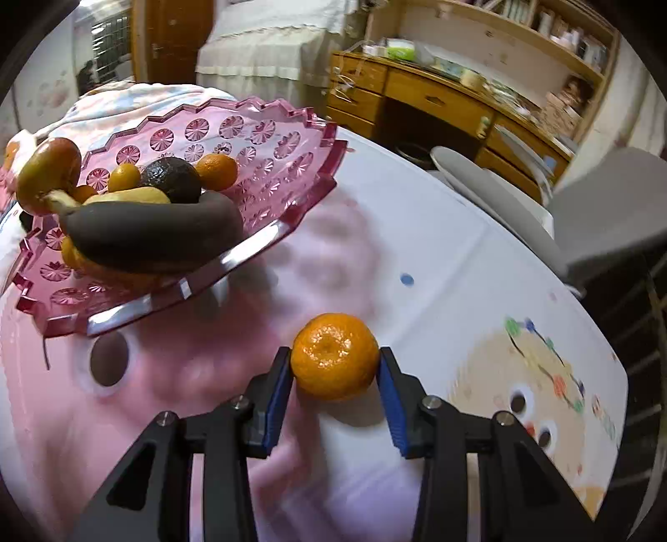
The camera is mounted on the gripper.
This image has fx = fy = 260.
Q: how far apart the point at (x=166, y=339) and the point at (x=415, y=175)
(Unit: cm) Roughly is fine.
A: Measured in 3D, the distance from the point at (x=166, y=339) to the point at (x=415, y=175) is 30 cm.
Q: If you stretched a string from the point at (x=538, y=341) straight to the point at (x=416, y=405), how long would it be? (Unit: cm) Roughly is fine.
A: From the point at (x=538, y=341) to the point at (x=416, y=405) it is 17 cm.
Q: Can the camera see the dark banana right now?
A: Yes.
